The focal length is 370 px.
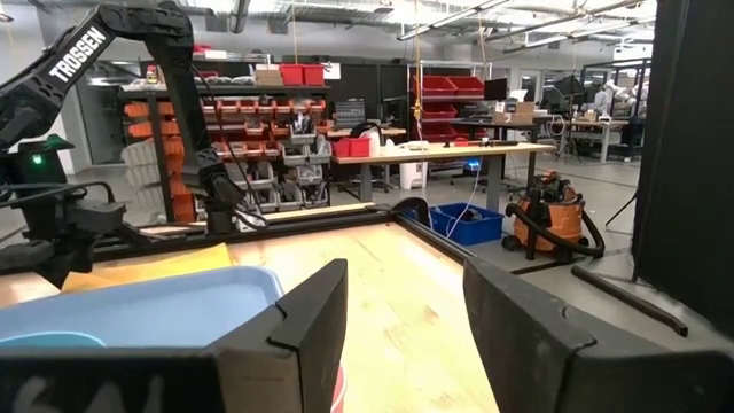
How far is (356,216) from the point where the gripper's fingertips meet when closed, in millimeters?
730

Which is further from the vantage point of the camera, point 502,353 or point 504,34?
point 504,34

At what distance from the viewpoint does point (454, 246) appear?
0.647m

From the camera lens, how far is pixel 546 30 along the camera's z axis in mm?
5619

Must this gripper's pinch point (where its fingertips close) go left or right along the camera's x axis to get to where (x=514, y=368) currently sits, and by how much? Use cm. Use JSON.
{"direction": "right", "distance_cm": 2.0}

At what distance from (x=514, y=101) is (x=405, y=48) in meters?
2.109

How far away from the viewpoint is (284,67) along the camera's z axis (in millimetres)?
2211

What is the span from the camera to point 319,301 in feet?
0.247

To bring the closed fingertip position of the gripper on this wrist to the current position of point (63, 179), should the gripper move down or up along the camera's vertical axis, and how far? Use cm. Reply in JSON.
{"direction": "up", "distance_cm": 5.8}

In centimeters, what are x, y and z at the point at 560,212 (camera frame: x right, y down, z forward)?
(130.0, 3.0, 249.1)

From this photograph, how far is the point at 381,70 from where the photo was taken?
15.798 feet

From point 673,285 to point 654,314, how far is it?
12.30 inches

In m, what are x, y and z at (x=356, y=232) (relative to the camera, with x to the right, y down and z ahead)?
(-0.025, 0.050, 0.767)

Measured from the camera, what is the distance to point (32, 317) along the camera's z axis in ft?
1.495

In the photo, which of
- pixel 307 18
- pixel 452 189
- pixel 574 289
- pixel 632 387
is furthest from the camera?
pixel 307 18

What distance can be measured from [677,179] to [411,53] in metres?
4.260

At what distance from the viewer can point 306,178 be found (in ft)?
7.631

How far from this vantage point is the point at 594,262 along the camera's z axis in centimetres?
254.6

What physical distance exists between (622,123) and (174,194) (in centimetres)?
634.5

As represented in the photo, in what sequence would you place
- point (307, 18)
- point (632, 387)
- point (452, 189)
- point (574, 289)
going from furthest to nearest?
point (307, 18), point (452, 189), point (574, 289), point (632, 387)

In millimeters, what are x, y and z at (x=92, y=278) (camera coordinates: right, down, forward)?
(-430, 109, 569)

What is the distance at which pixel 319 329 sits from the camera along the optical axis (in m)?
0.070

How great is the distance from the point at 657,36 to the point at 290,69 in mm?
2170

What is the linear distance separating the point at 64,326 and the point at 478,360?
493 millimetres

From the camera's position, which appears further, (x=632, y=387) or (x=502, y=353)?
(x=502, y=353)

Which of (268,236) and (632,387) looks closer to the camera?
(632,387)

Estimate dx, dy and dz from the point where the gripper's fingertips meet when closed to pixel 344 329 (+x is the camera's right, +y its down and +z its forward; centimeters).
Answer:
(-1.7, 1.3, -1.3)
